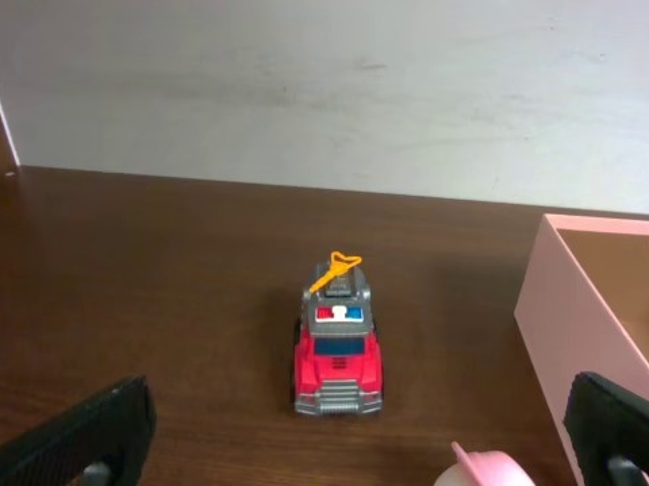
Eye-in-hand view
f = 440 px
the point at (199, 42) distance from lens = 57.6 cm
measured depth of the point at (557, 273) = 31.0 cm
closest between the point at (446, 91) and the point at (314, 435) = The point at (314, 435)
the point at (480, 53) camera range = 52.2 cm
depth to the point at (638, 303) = 36.6 cm
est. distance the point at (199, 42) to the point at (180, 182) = 19.3 cm
